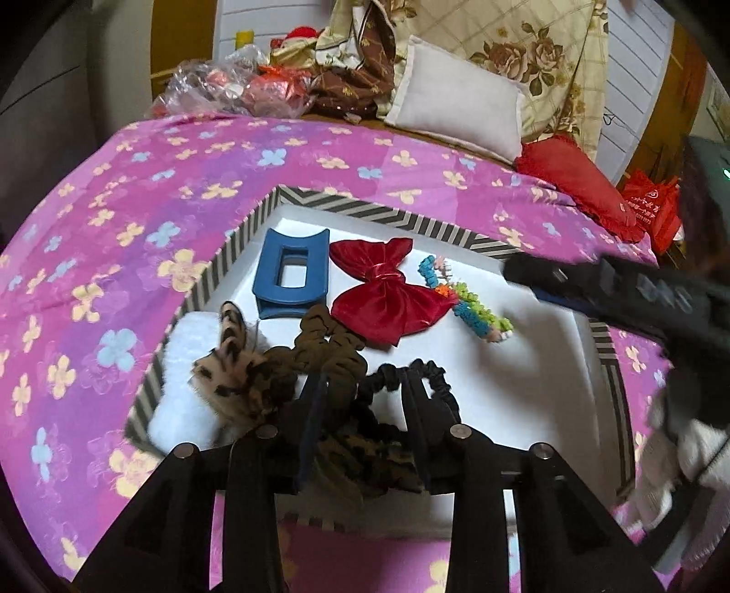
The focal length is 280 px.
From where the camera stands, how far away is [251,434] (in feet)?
0.243

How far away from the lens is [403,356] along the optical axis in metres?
0.182

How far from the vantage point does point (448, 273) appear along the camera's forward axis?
0.231m

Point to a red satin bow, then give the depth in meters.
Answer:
(383, 292), 0.182 meters

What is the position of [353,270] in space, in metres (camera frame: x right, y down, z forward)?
(-0.009, -0.027, 0.209)

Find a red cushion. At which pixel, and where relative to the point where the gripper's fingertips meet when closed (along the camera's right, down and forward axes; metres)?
[580, 183], offset (0.528, -0.339, 0.360)

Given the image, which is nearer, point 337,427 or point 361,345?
point 337,427

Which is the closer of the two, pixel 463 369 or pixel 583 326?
pixel 463 369

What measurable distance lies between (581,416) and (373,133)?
534mm

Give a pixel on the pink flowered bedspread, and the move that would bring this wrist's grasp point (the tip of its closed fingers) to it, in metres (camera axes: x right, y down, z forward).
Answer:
[137, 219], offset (-0.255, -0.132, 0.095)

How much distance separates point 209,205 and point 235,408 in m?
0.238

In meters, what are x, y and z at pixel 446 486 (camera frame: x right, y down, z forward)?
(0.023, 0.050, 0.065)

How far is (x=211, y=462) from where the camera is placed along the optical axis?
0.219ft

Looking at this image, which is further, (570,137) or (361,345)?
(570,137)

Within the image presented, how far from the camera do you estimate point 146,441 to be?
95 mm

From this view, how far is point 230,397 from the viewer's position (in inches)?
4.00

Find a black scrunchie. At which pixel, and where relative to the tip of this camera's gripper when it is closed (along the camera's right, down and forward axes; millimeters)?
(388, 376), offset (14, 5, 27)

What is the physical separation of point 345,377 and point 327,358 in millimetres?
14

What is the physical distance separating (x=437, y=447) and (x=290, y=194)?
0.223m

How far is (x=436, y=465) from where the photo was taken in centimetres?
6.7

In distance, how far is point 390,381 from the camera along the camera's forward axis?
15.8cm

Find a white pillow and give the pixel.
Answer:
(456, 110)

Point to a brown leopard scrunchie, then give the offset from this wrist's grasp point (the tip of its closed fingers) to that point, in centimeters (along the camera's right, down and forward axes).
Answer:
[329, 347], offset (-1.9, -1.3, 2.0)
